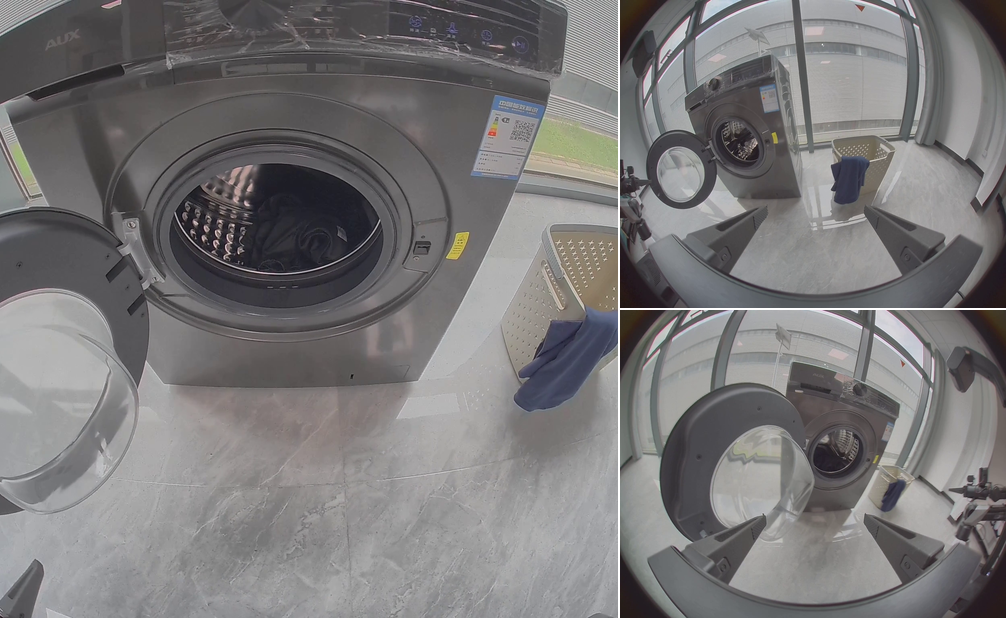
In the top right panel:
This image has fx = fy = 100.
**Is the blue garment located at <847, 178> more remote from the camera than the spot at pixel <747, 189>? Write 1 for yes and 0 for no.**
0

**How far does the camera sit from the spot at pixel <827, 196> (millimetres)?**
About 718 millimetres.

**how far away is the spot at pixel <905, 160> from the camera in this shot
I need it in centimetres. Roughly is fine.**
Somewhere near 93 centimetres.

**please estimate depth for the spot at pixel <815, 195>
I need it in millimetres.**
The camera is 736 millimetres from the spot at pixel <815, 195>.

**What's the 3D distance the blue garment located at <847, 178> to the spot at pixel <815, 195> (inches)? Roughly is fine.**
My estimate is 13 inches.

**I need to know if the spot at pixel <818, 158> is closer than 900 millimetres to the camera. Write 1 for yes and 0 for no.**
0

